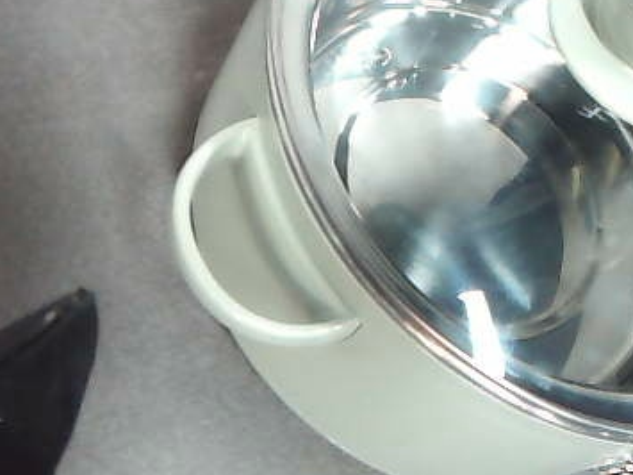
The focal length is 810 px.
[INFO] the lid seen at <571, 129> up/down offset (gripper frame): down: 6.5 centimeters
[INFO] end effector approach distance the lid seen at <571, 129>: 27.7 centimeters
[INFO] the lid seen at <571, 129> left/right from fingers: right: 10.3 centimeters
